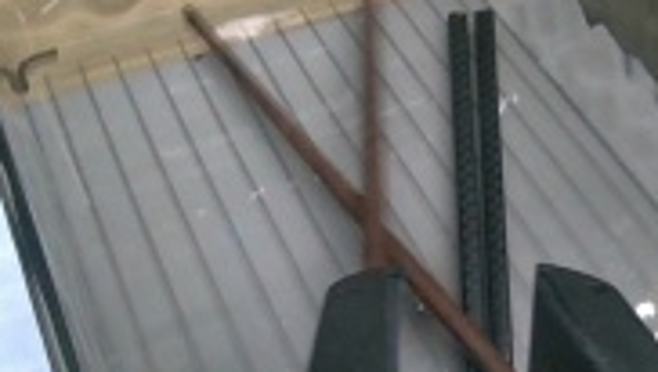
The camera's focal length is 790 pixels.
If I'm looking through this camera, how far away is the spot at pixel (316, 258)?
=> 20.3 centimeters
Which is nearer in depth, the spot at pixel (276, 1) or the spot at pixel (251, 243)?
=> The spot at pixel (251, 243)
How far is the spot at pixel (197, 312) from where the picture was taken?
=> 19.4 centimeters
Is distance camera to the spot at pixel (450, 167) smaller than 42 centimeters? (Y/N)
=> Y
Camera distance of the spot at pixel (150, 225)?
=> 21.1 centimeters
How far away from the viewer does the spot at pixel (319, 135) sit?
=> 23.0 centimeters
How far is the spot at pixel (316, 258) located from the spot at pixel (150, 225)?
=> 4.5 centimeters
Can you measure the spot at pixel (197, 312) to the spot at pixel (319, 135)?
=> 6.6 centimeters
